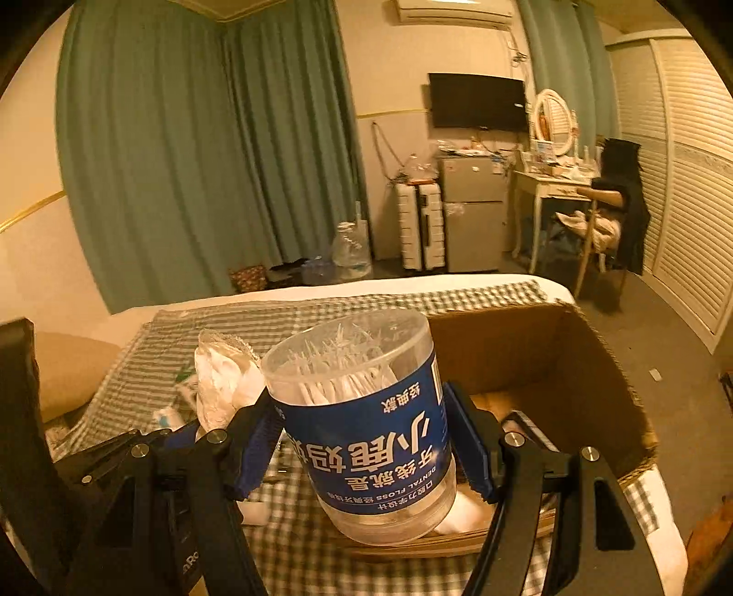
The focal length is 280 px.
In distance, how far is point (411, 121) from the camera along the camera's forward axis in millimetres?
1694

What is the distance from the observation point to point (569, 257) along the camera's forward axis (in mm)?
1305

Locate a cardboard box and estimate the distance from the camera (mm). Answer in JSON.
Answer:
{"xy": [596, 367], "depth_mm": 233}

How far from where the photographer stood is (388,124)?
1.729m

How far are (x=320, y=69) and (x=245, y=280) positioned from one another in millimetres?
1714

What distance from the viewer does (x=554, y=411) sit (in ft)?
1.015

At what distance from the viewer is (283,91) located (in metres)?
1.658

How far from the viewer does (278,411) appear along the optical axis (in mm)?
88

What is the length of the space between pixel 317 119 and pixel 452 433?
2.255 meters

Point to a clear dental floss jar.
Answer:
[362,422]

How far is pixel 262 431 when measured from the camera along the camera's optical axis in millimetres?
83

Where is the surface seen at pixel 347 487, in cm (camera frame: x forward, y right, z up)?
(8.1, -0.6, -6.0)

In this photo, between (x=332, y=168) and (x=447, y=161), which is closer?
(x=447, y=161)

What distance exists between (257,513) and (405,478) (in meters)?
0.301

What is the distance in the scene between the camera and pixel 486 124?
1.573 metres

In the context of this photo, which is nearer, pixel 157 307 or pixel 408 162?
pixel 157 307

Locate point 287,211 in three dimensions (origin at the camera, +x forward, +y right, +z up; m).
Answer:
(2.199, -0.657, 0.805)

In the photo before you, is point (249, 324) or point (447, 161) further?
point (447, 161)

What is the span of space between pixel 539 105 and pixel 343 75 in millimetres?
1462
